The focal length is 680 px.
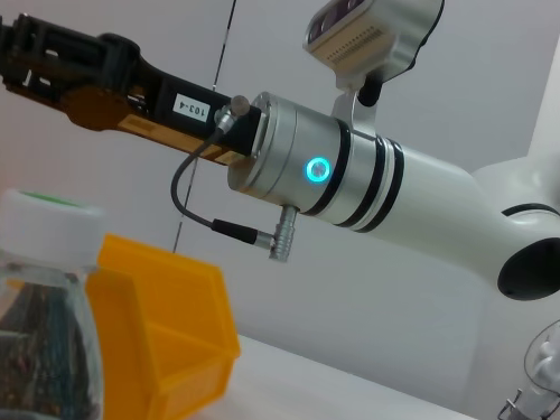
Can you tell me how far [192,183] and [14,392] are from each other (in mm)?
729

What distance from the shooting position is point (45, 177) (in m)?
0.636

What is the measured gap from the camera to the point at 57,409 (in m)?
0.197

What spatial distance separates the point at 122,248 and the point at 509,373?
2.076m

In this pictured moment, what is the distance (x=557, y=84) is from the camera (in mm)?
2344

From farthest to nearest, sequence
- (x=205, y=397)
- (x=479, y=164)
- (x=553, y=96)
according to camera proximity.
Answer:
1. (x=553, y=96)
2. (x=479, y=164)
3. (x=205, y=397)

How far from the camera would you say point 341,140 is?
1.503ft

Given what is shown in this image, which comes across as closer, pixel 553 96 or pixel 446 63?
pixel 446 63

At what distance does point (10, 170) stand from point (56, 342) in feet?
1.419

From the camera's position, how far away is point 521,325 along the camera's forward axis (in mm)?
2345

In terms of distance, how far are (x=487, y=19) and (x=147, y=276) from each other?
0.529 meters

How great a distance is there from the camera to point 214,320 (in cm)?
53.4

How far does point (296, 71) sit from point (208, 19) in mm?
127

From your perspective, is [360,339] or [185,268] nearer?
[185,268]

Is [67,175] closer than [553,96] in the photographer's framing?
Yes

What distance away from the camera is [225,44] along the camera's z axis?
0.904 meters

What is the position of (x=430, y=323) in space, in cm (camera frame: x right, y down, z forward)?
(18.3, 13.8, 83.5)

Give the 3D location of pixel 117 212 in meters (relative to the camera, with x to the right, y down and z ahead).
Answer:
(-0.183, 0.003, 0.765)

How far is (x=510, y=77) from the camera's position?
821mm

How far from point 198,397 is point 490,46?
565 mm

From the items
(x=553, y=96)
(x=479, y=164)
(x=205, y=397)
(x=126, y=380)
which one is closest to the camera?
(x=126, y=380)

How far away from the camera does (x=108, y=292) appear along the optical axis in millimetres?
418

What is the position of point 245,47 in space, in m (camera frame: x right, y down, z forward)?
(-0.045, -0.213, 0.897)
